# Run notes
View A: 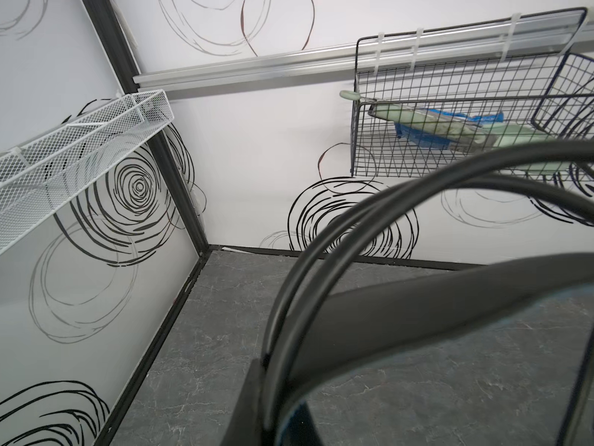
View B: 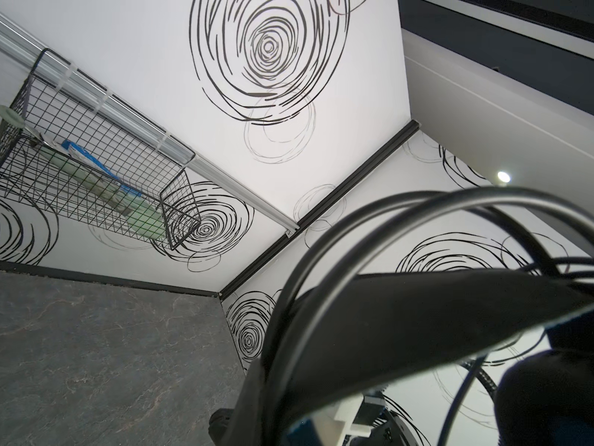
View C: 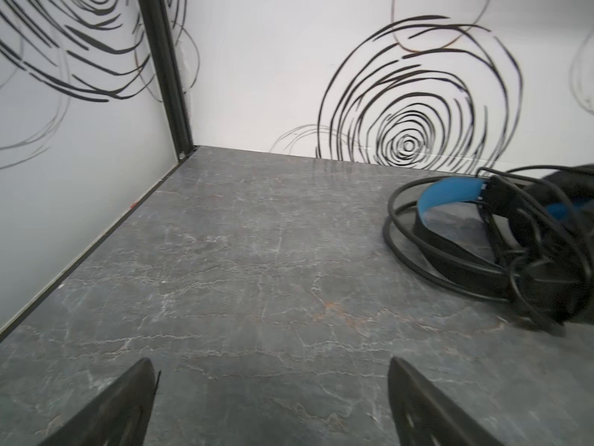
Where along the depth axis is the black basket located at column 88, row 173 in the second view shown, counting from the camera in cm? The camera is 29.6 centimetres from the black basket located at column 88, row 173 in the second view shown.
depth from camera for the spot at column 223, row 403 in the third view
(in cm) Close to 16.6 centimetres.
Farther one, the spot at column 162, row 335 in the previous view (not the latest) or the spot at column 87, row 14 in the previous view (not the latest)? The spot at column 162, row 335 in the previous view (not the latest), I'd say.
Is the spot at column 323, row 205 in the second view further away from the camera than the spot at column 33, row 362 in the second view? yes
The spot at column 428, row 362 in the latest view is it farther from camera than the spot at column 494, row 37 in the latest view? no
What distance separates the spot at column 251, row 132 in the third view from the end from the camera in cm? Roughly 53.9 centimetres from the viewpoint.
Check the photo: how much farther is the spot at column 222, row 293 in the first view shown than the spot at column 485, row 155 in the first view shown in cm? The spot at column 222, row 293 in the first view shown is farther by 51.7 centimetres.
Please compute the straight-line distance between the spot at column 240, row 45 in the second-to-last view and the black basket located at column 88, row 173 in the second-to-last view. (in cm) Around 33.6 centimetres.
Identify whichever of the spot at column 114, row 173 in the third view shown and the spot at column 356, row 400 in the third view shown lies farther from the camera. The spot at column 114, row 173 in the third view shown is further away.
